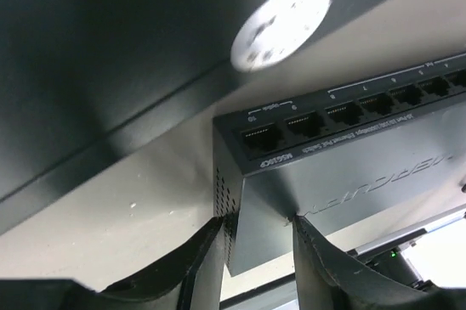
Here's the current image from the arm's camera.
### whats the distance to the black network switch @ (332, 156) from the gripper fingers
Close to 0.050 m.

